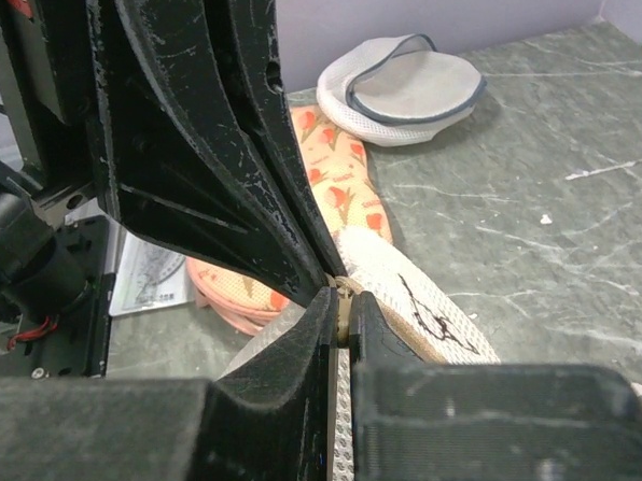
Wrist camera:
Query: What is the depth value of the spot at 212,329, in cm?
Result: It's about 43.6 cm away.
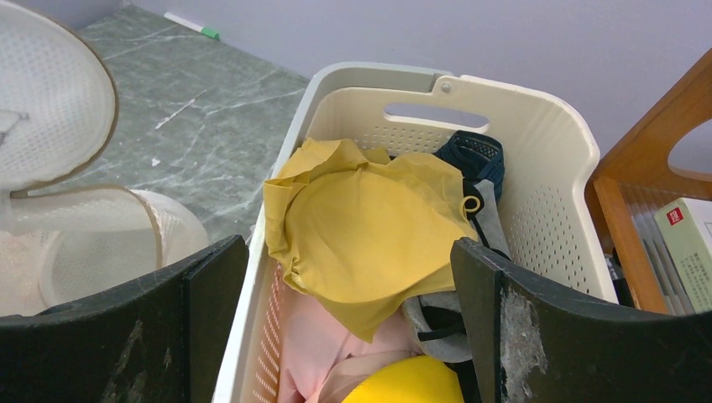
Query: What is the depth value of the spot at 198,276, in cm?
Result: It's about 10.5 cm away.
